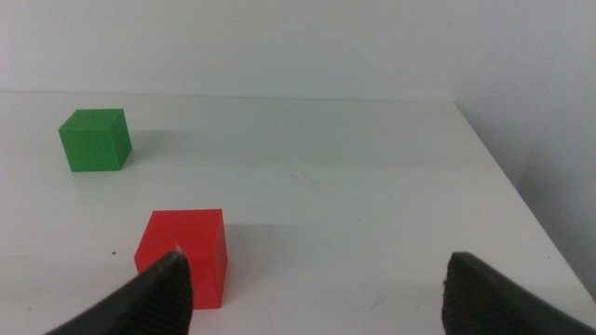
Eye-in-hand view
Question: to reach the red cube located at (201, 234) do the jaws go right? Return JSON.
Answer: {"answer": false}

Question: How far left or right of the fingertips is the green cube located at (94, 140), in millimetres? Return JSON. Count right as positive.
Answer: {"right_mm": -213}

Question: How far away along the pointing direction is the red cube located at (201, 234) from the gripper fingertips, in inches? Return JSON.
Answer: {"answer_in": 6.0}

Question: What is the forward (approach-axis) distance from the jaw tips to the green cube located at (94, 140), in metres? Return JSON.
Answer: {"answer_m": 0.308}

